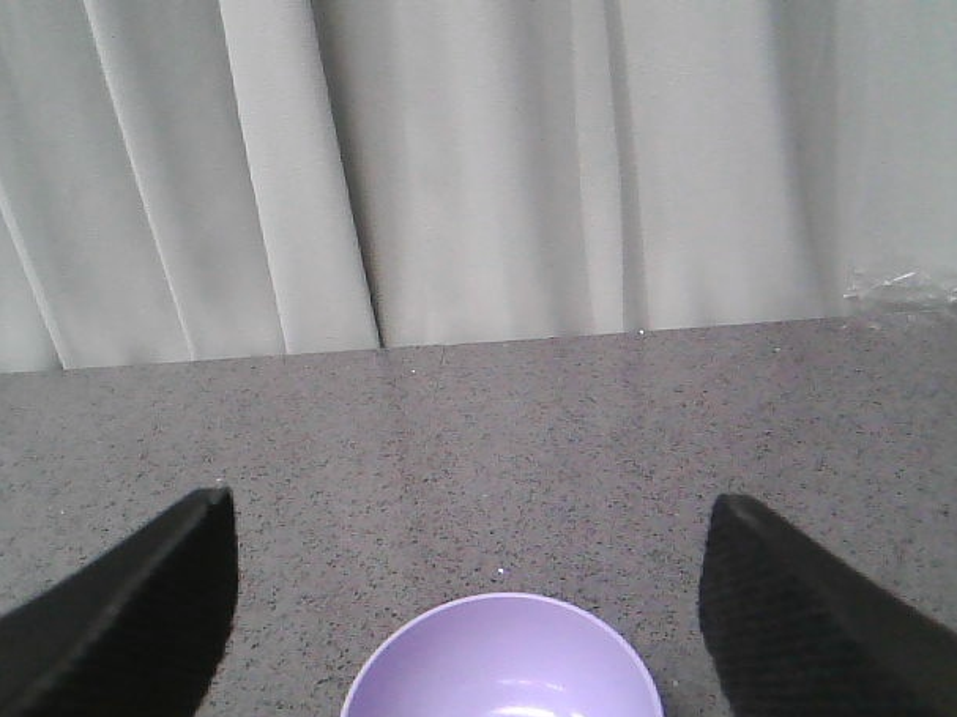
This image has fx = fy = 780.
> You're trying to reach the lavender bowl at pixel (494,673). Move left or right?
right
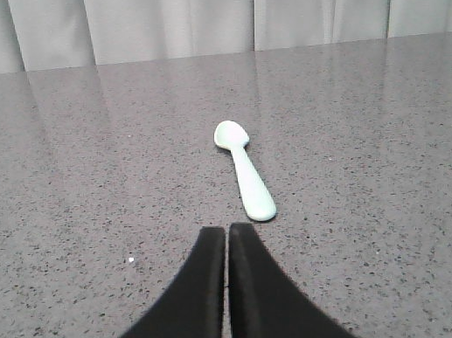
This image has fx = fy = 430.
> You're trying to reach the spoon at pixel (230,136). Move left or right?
right
